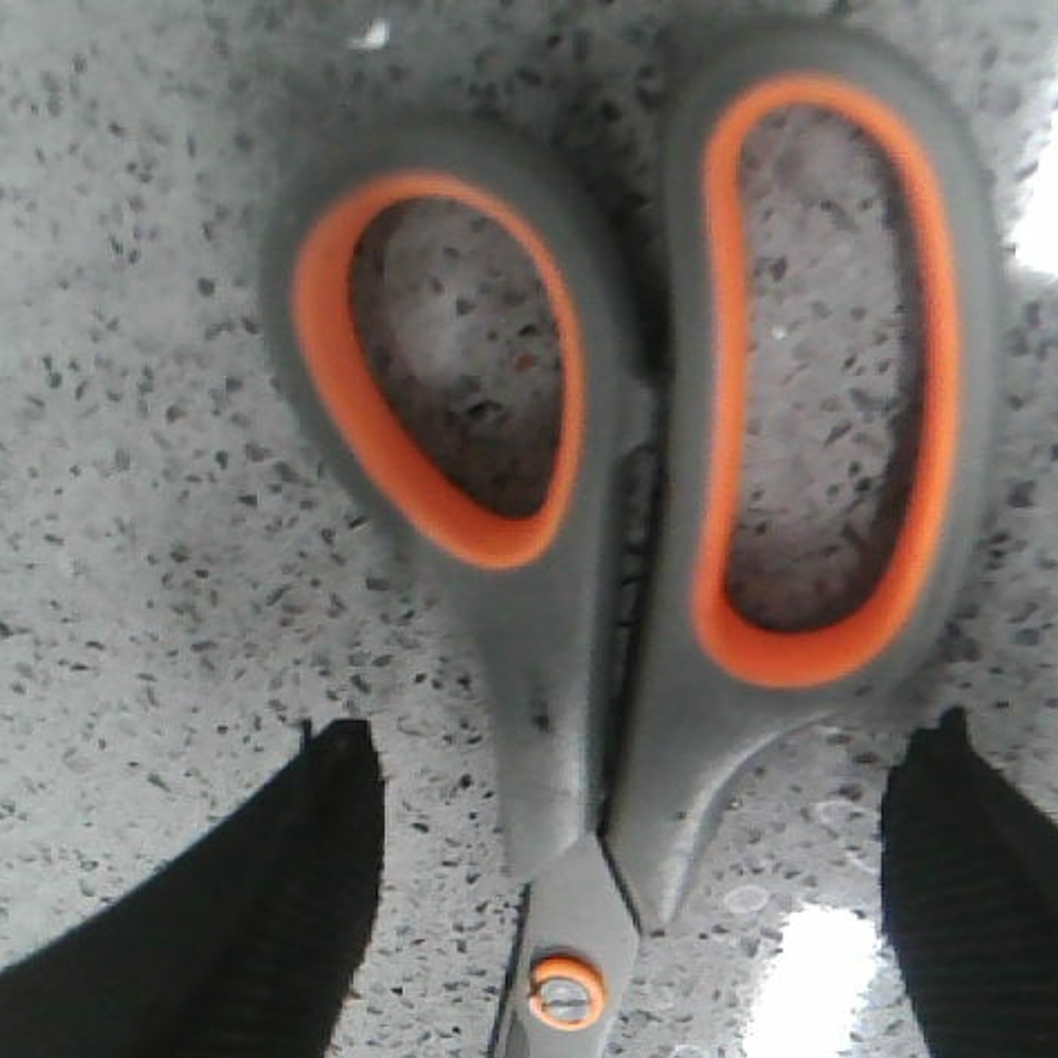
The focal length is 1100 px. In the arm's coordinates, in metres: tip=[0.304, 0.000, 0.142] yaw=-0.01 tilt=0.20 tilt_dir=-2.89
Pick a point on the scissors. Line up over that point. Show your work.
Scissors: pixel (611, 783)
Where the gripper would land: (661, 718)
Offset right in the image: about -0.007 m
Offset up in the image: about -0.012 m
Image right, in the arm's axes = (cos(yaw), sin(yaw)) = (cos(-0.01), sin(-0.01)) = (1.000, -0.010)
Image up, in the arm's axes = (-sin(yaw), cos(yaw)) = (0.010, 1.000)
Move = offset right * image right + offset up * image up = -0.007 * (1.000, -0.010) + (-0.012) * (0.010, 1.000) = (-0.007, -0.012) m
Target = tip + move = (0.304, 0.000) + (-0.007, -0.012) = (0.297, -0.012) m
Length of the move = sqrt((-0.007)^2 + (-0.012)^2) = 0.014 m
Lined up to begin with (within 0.02 m)? 0.014 < 0.02, so yes
